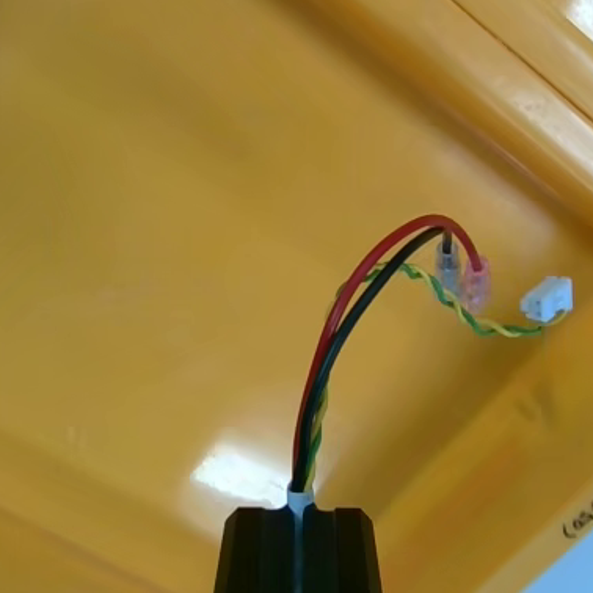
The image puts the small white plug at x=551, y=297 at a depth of 10.3 in.
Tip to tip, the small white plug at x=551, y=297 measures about 0.9 in.
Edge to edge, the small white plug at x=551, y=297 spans 0.6 in.
